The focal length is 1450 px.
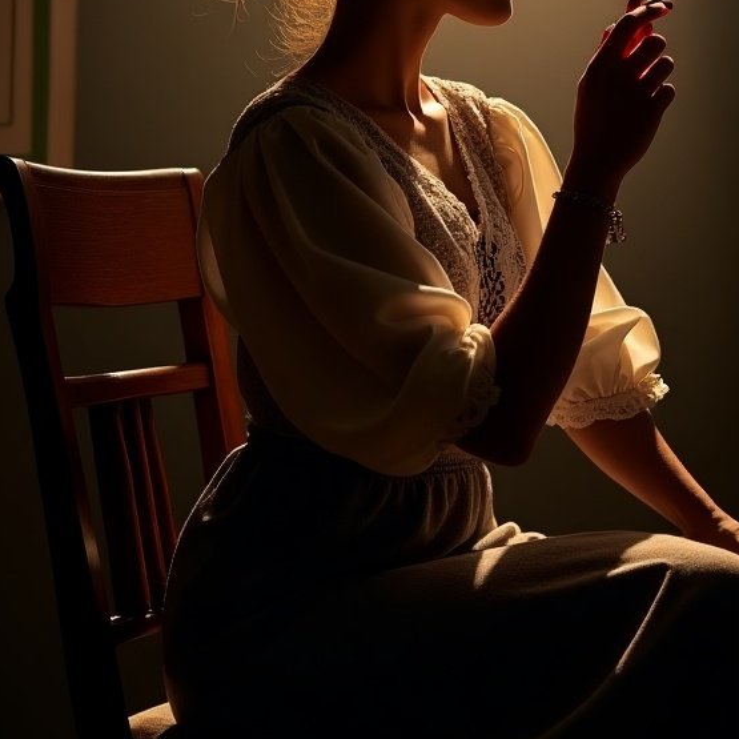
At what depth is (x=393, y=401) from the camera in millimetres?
1231

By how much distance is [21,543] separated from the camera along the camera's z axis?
2265mm

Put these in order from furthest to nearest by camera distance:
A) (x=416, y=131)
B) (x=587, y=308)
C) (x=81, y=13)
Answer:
1. (x=81, y=13)
2. (x=416, y=131)
3. (x=587, y=308)

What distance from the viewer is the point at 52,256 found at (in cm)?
142

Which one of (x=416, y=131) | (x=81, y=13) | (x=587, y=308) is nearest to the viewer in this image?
(x=587, y=308)

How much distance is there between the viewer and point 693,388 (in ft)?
7.67

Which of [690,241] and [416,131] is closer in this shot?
[416,131]

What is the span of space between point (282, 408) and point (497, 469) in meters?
1.02

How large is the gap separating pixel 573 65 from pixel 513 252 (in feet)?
2.66

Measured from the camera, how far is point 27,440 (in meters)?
2.26

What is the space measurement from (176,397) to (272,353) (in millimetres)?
973

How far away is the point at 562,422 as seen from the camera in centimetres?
164

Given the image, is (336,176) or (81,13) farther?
(81,13)

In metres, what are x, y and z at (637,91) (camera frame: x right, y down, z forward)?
(0.25, -0.26, 1.32)

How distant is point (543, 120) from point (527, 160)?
62 centimetres

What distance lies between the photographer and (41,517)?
228 cm

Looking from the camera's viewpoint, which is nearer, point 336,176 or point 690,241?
point 336,176

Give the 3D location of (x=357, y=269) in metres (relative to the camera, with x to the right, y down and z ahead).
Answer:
(-0.01, -0.09, 1.25)

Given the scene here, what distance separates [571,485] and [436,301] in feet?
3.73

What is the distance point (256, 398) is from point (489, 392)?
0.99ft

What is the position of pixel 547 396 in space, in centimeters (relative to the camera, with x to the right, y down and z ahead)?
(16, 2, 126)

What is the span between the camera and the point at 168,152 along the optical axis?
222cm

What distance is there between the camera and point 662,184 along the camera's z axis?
2307mm
